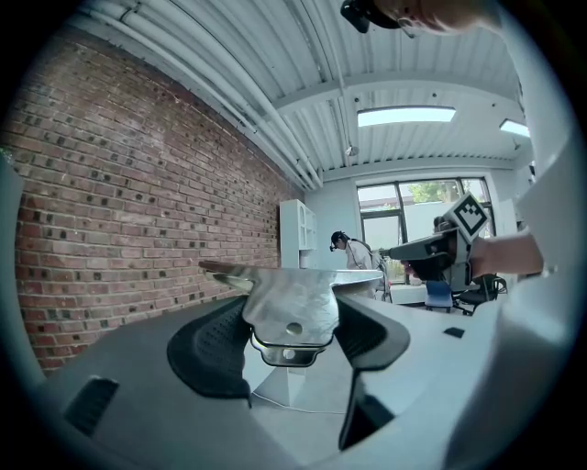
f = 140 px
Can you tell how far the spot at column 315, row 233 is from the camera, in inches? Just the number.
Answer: 98.5
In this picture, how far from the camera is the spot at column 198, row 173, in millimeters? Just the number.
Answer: 836
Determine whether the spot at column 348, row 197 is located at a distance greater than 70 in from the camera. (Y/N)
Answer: Y
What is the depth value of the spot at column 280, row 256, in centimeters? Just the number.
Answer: 184.8
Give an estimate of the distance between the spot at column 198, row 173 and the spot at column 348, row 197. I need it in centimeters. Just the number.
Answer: 265.6
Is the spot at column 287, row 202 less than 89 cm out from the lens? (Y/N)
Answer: N
